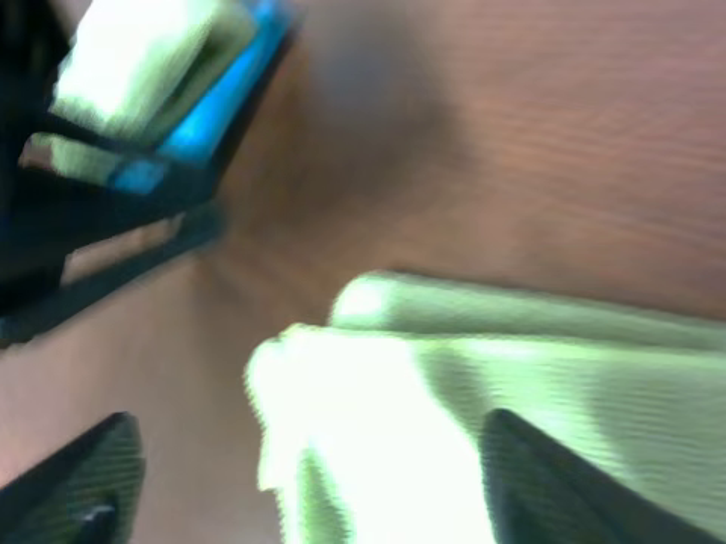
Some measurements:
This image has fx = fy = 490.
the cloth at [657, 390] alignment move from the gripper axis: 4 inches right, then 1 inch down
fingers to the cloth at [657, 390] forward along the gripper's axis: 2 inches
